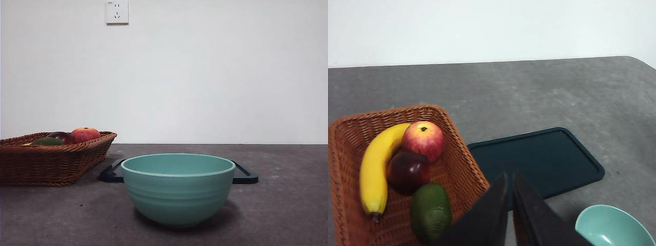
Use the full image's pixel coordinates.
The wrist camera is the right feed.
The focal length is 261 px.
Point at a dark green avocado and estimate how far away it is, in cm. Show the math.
Pixel: (430, 211)
Edges: (411, 214), (451, 211)
Apparent span = √((451 − 411)² + (214 − 211)²) = 40 px
Real span ≈ 5.3 cm
Distance = focal length × real span ÷ apparent span = 261 × 5.3 ÷ 40 = 34.6 cm
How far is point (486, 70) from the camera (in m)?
0.83
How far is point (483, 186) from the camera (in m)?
0.39
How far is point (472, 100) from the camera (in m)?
0.69
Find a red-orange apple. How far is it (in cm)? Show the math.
Pixel: (423, 141)
Edges: (405, 131), (444, 148)
Apparent span = √((444 − 405)² + (148 − 131)²) = 43 px
Real span ≈ 7.1 cm
Distance = focal length × real span ÷ apparent span = 261 × 7.1 ÷ 43 = 43.1 cm
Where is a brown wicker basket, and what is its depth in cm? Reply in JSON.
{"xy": [463, 166], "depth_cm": 43.5}
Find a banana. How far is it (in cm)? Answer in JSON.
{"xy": [375, 172], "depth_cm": 39.2}
